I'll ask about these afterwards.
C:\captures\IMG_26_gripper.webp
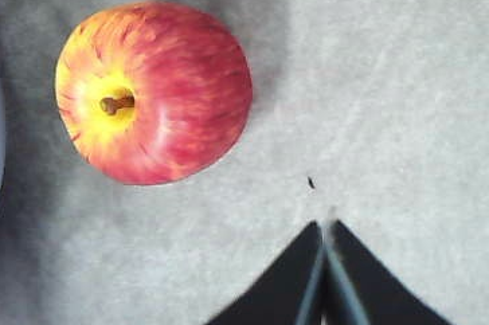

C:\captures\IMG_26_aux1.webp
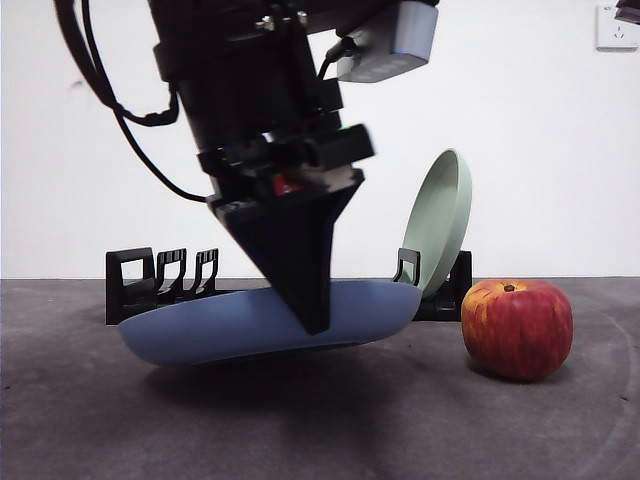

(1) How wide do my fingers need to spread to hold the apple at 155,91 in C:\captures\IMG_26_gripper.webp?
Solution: 0.08 metres
